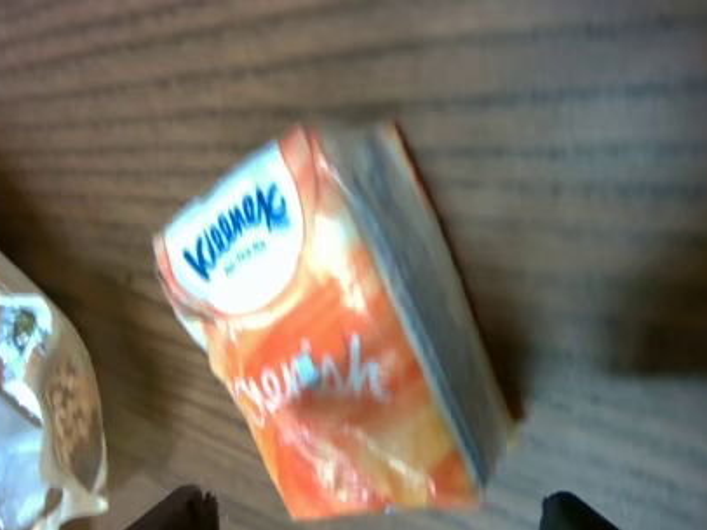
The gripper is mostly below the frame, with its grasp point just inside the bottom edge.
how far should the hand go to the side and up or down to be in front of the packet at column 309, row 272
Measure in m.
left: 0.014 and up: 0.036
